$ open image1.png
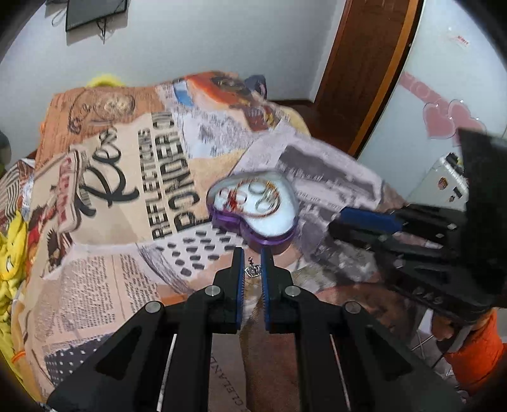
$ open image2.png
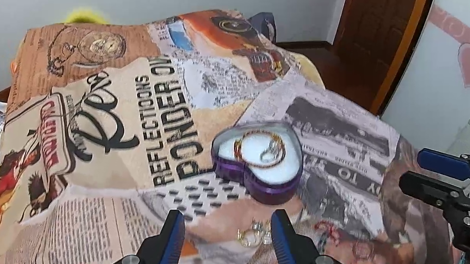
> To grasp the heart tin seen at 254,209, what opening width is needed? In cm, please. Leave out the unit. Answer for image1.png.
9.9
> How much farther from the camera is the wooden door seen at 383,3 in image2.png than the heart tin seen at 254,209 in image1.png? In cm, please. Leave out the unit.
108.1
